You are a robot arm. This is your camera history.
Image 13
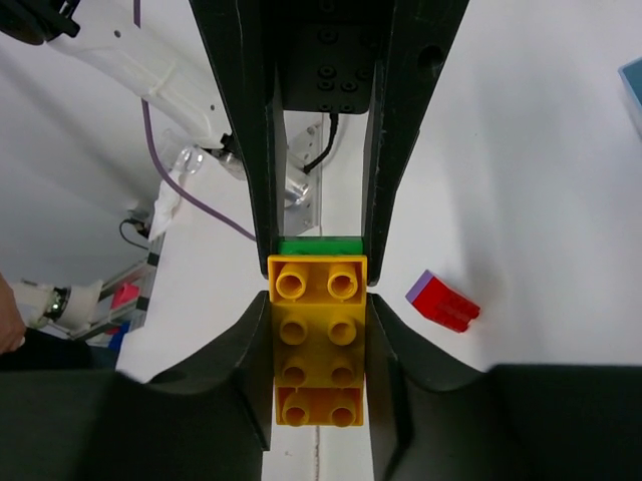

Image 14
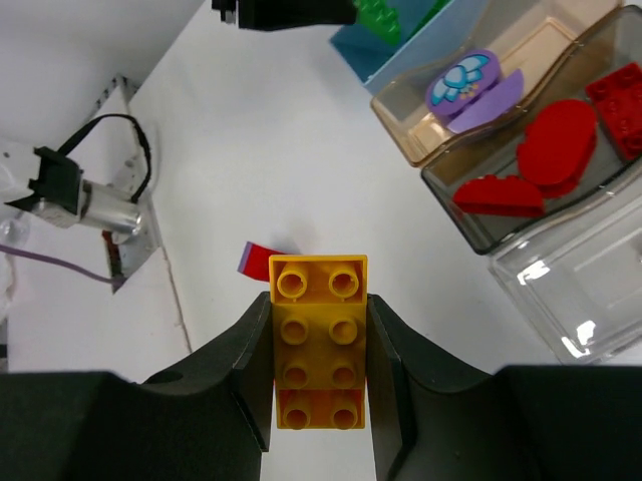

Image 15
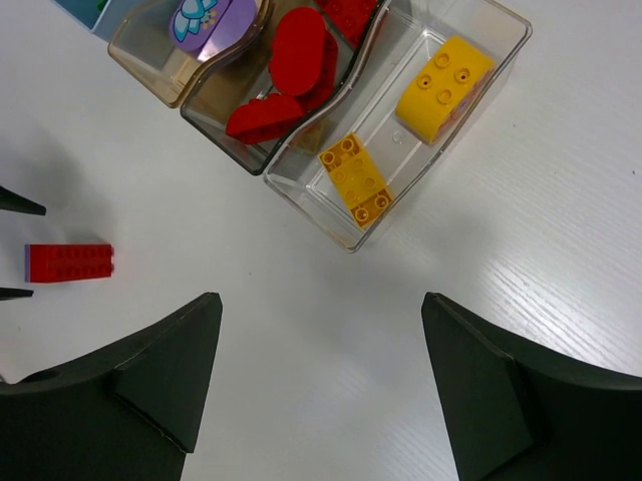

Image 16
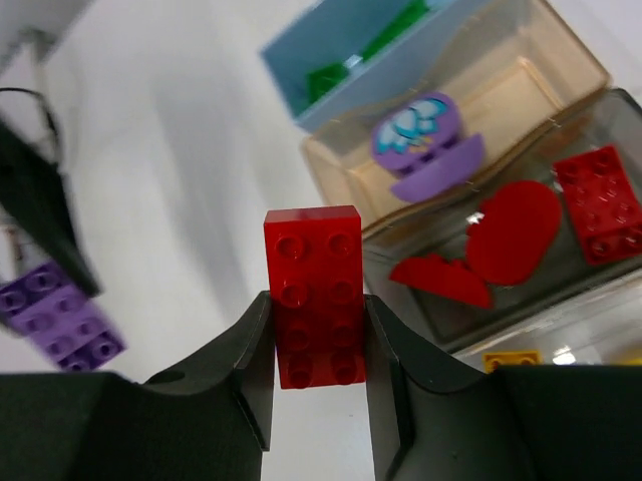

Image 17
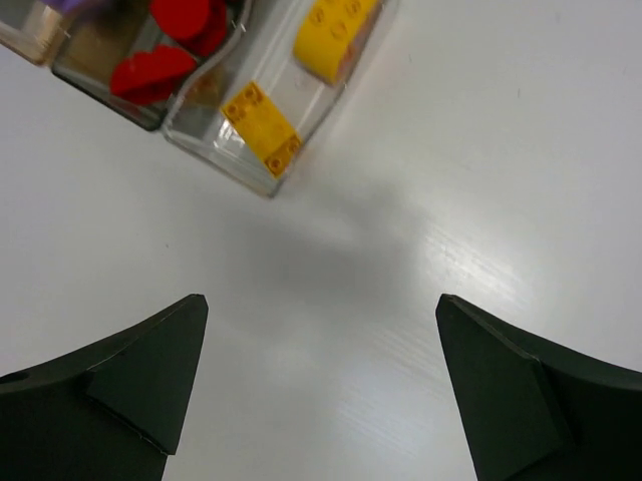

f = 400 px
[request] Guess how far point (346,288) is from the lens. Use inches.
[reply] 11.5
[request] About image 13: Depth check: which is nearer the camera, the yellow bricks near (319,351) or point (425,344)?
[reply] point (425,344)
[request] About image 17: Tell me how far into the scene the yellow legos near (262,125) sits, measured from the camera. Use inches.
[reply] 10.5
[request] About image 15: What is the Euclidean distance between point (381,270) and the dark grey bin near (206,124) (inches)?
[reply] 6.6
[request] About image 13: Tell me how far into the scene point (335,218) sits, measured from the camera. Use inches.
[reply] 21.4
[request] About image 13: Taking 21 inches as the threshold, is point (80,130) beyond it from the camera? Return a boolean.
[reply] True
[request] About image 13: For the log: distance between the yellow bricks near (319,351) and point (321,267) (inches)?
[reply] 1.1
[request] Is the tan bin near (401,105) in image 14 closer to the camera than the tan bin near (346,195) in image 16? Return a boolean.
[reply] False
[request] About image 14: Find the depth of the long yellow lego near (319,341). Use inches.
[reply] 5.1
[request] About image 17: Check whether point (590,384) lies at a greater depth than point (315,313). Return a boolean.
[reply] False
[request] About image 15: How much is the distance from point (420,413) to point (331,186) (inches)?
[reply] 7.1
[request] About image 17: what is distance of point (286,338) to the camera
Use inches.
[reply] 11.9
